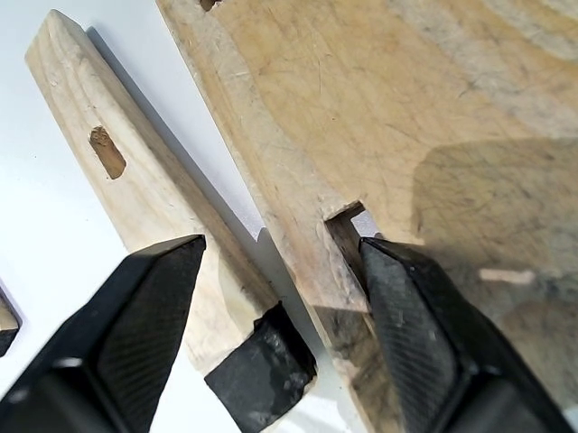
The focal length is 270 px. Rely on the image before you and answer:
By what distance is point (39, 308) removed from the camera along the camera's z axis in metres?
0.139

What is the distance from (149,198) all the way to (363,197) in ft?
0.304

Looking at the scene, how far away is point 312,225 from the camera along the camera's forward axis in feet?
0.317

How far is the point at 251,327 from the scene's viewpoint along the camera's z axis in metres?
0.106

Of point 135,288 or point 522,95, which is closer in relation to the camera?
point 135,288

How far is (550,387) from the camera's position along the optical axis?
0.075m

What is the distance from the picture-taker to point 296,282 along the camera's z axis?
0.314 feet

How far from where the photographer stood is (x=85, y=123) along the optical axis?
0.136m

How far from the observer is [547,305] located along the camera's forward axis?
83 mm

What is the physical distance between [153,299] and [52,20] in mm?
185

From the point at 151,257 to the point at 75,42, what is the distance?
148 mm

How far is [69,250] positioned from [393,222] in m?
0.154

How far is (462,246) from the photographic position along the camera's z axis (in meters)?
0.084

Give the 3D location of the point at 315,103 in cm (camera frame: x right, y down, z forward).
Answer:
(1.0, -5.1, 10.9)

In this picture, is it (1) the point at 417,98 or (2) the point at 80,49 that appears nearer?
(1) the point at 417,98

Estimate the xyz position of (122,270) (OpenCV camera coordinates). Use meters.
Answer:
(-0.041, 0.010, 0.067)

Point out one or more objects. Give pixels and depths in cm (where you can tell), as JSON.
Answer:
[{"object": "slotted leg", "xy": [126, 194], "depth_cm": 12.6}, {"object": "notch", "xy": [348, 216]}]
